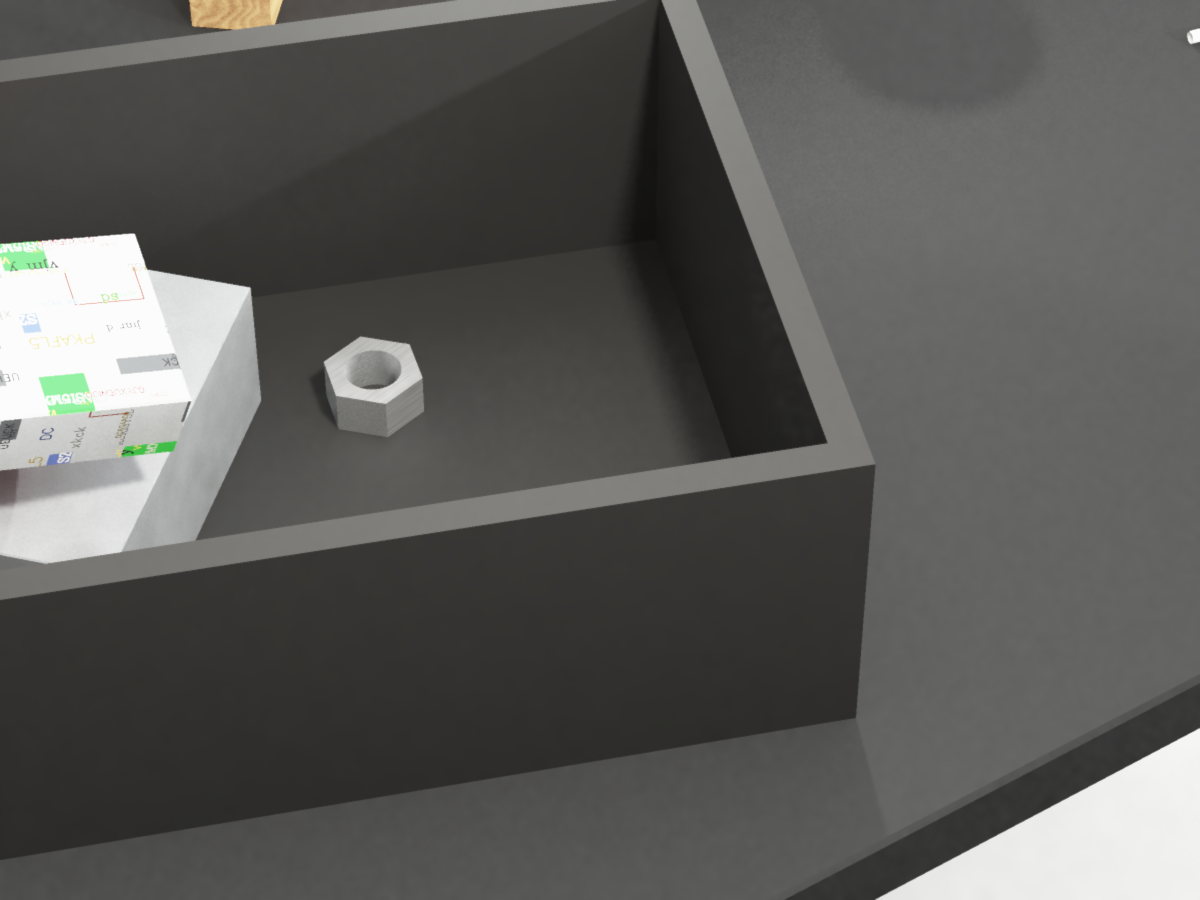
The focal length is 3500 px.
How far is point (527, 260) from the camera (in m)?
1.334
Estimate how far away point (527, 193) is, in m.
1.313
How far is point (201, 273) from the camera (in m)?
1.306
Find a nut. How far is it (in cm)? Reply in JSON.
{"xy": [370, 370], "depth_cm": 128.0}
